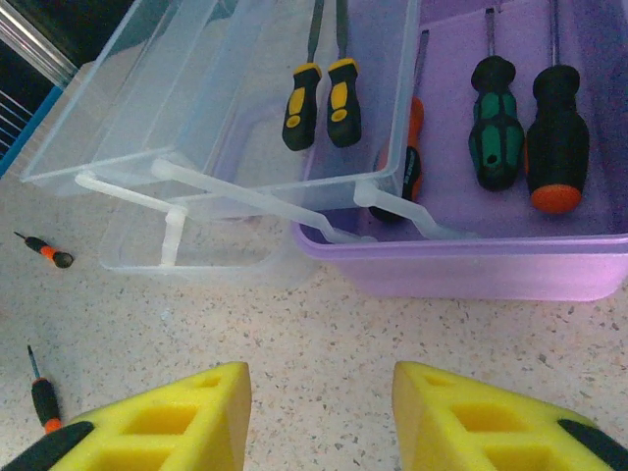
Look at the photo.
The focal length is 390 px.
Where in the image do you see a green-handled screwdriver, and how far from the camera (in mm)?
(493, 137), 217 mm
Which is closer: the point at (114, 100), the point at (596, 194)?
point at (596, 194)
